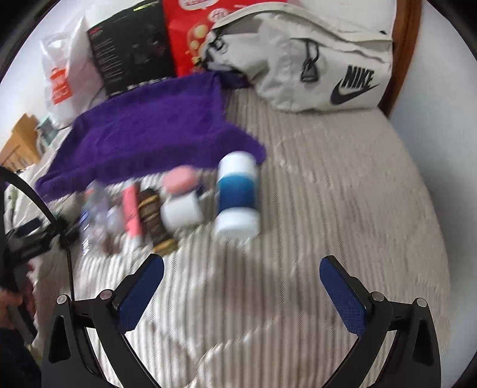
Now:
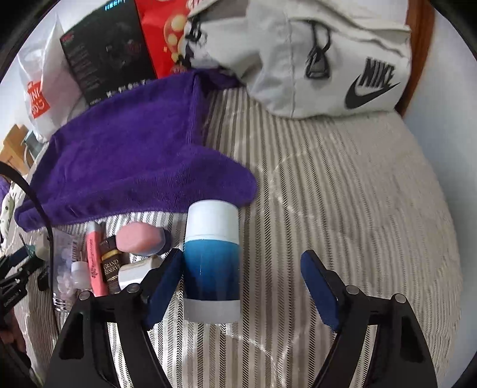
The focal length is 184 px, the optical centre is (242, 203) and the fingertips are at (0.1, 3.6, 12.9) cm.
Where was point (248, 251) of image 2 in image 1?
[261, 192]
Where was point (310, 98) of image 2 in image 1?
[303, 96]
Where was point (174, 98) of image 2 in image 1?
[196, 92]
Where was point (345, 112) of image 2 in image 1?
[332, 107]
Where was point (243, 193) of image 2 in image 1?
[256, 156]
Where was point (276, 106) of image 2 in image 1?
[278, 102]
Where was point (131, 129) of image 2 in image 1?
[159, 114]
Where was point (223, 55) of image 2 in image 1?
[239, 61]
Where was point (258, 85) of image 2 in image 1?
[265, 85]
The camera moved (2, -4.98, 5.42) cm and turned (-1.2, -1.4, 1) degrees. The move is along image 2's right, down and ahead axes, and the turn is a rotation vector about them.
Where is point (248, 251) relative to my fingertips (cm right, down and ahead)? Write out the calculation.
Same point in image 1: (261, 192)
Lens distortion: small
Corrected for the turn = (261, 192) rotated by (1.2, 1.4, -1) degrees = (265, 188)
Parallax in y = 188 - 251 = -63 px
Pixels from centre = 188 - 203 = -15 px
Depth = (focal length * move down - pixels from centre * move ahead) / parallax = (184 * (-4.98) - (-15) * 5.42) / (-63) = (-916.32 - (-81.3)) / (-63) = -835.02 / (-63) = 13.3 cm
Right of the camera = (x - centre x) * depth / focal length = (248 - 242) * 13.3 / 184 = 0.4 cm
Down from the camera = (y - centre y) * depth / focal length = (251 - 203) * 13.3 / 184 = 3.5 cm
Offset = (right, down, depth) - fingertips = (0.4, 3.5, 13.3) - (0.1, 3.6, 12.9) = (0.3, -0.1, 0.4) cm
Would closing now pinch that exact spot? yes
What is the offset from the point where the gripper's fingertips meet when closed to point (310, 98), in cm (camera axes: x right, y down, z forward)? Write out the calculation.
Same point in image 1: (303, 96)
Lens distortion: too large to triangulate
Depth by eye ~ 16.5 cm
Right of the camera ~ 7.3 cm
Down from the camera ~ -11.2 cm
Offset = (right, down, depth) - fingertips = (7.3, -11.2, 16.5) - (0.1, 3.6, 12.9) = (7.2, -14.8, 3.6) cm
Would closing now pinch that exact spot? no
